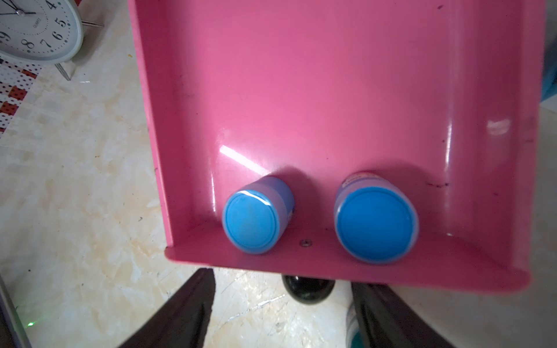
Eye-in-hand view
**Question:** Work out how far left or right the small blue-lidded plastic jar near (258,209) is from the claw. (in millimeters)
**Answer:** Left 12 millimetres

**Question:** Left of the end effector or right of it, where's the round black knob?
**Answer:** Right

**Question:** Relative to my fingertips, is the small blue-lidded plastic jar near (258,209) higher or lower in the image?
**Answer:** Higher

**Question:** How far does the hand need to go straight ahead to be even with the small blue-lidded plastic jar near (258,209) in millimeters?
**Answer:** Approximately 16 millimetres

